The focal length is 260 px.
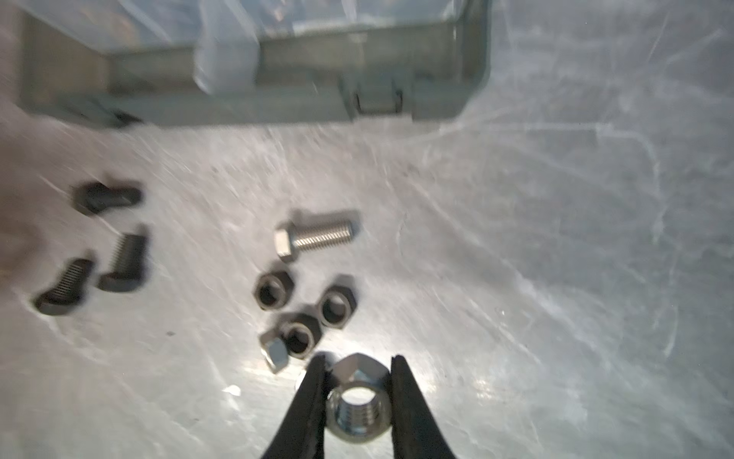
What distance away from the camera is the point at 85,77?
0.224m

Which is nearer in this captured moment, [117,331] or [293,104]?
[293,104]

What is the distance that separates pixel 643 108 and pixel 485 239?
0.113m

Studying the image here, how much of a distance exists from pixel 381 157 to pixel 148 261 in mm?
201

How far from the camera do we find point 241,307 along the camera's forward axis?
193 millimetres

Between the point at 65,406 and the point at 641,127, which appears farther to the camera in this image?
the point at 65,406

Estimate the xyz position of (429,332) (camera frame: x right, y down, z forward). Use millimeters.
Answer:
(47, 68, 169)

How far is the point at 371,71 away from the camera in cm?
17.8

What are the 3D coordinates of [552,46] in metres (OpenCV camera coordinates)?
(0.121, -0.102, 0.160)

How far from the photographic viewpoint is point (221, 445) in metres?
0.194

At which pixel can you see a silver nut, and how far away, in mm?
(359,401), 71 mm

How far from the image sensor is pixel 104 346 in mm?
214

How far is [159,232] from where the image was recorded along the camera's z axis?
206 mm

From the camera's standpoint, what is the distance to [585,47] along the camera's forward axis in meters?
0.157

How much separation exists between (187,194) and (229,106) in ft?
0.284

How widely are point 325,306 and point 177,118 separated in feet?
0.531

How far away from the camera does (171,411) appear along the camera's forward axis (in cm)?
20.2

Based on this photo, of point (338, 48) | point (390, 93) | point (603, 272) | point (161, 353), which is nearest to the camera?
point (390, 93)
